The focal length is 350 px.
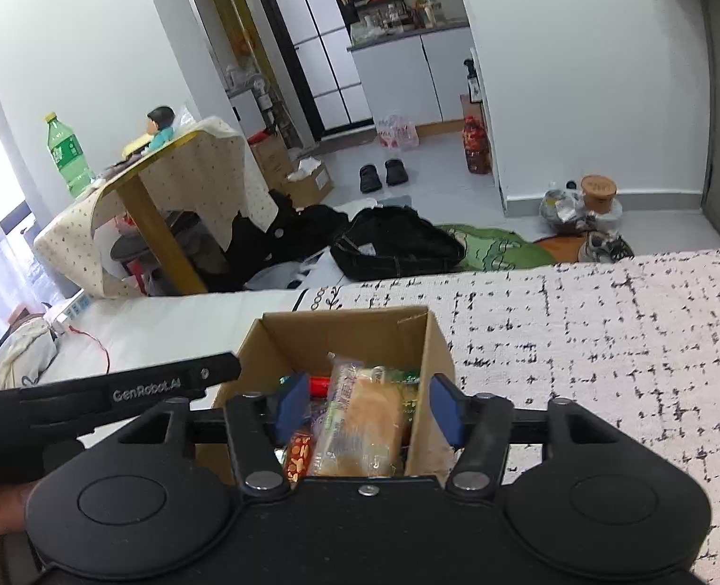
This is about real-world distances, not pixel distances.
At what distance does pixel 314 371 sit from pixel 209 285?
120.3 centimetres

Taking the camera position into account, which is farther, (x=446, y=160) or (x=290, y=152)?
(x=290, y=152)

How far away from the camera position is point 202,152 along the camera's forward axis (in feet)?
3.108

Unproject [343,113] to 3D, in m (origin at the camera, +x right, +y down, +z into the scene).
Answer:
(-0.153, -1.566, 2.811)

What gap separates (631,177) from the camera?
1008 millimetres

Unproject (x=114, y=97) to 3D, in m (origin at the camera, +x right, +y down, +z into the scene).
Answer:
(-1.152, -0.910, 1.160)

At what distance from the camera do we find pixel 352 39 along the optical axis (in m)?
2.141

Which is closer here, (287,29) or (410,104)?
(410,104)

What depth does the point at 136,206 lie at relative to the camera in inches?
29.66

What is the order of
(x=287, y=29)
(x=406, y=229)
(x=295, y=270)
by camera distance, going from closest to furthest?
(x=406, y=229)
(x=295, y=270)
(x=287, y=29)

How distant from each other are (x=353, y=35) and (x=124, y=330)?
248.7 cm

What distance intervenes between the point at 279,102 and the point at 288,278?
87.21 inches

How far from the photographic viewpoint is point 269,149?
1.735 meters

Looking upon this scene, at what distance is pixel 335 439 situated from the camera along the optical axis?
0.747 ft

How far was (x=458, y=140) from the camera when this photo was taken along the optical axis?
2.003 m

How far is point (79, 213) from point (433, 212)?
1.304 metres

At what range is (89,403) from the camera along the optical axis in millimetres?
95

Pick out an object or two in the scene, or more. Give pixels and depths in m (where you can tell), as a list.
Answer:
- black-and-white blanket [595, 338]: 0.279 m
- clear-wrapped bread packet [364, 417]
